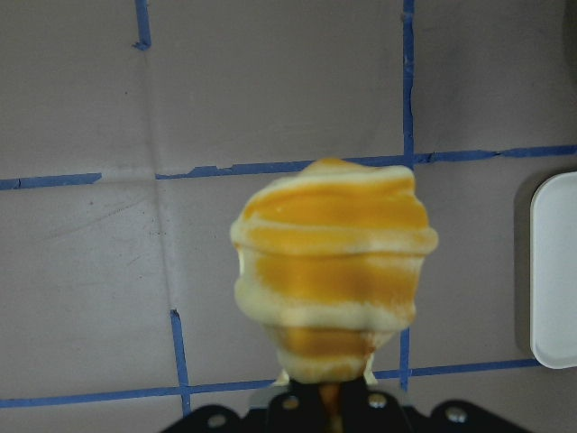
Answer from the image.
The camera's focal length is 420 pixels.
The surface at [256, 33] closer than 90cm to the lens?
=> Yes
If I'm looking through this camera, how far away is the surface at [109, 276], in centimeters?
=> About 42.3cm
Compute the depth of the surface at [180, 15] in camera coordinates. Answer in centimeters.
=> About 37.4cm
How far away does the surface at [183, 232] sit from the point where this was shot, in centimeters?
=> About 41.7cm
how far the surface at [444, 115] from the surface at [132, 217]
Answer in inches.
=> About 12.7in
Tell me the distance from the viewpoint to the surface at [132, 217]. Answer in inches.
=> About 16.2in
